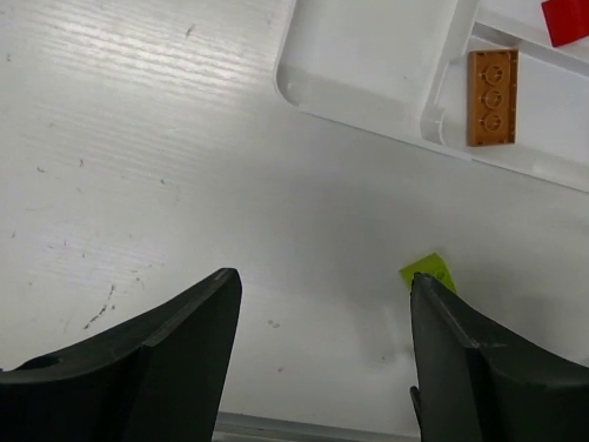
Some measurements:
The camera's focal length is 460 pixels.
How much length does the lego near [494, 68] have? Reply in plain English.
The longest measurement of the lego near [494, 68] is around 64 mm.
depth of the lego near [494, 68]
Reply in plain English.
The lego near [494, 68] lies at roughly 315 mm from the camera.
